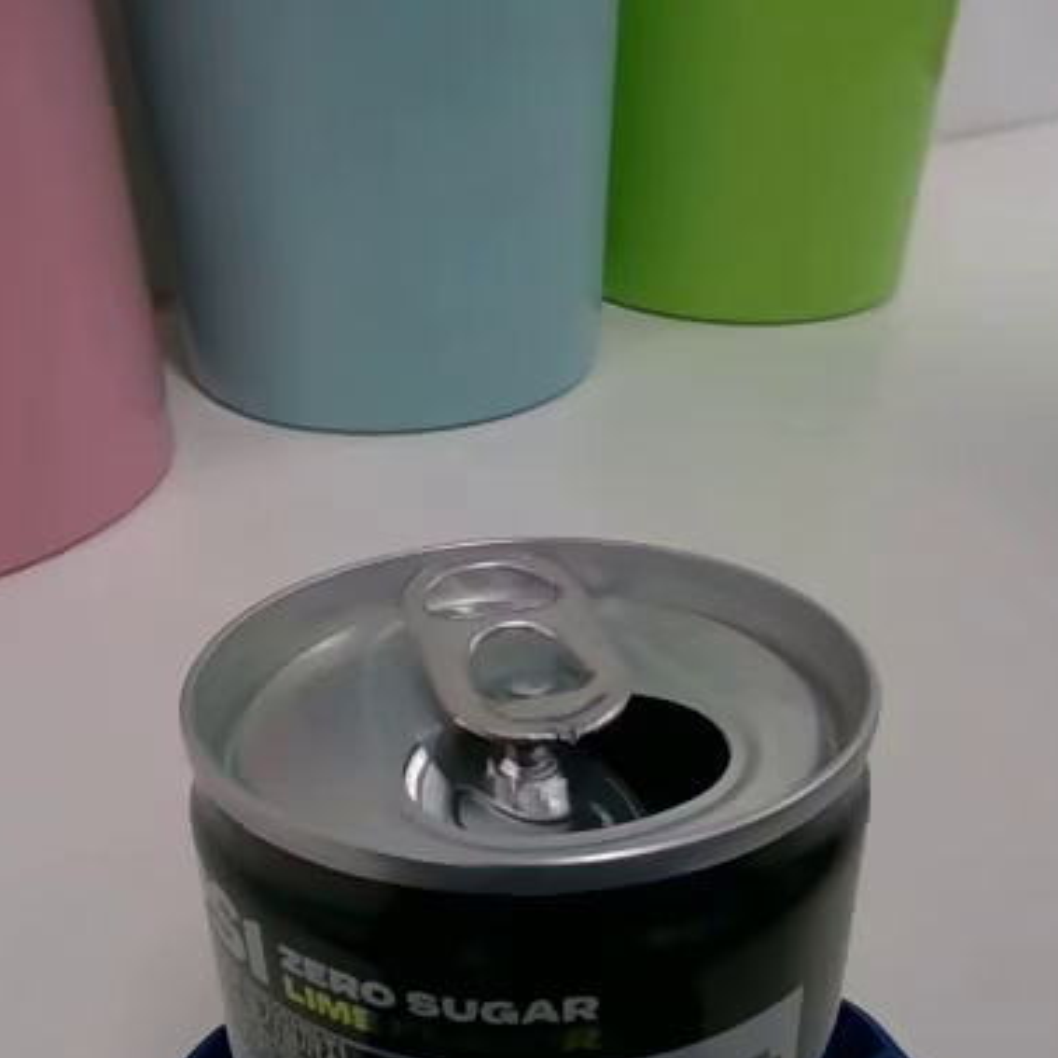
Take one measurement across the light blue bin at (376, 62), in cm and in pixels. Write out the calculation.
Actual span ≈ 13.7 cm
Edge pixels: (144, 89), (611, 89)
Apparent span = 611 − 144 = 467 px
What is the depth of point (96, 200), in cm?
27.5
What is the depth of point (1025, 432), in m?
0.357
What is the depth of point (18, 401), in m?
0.268
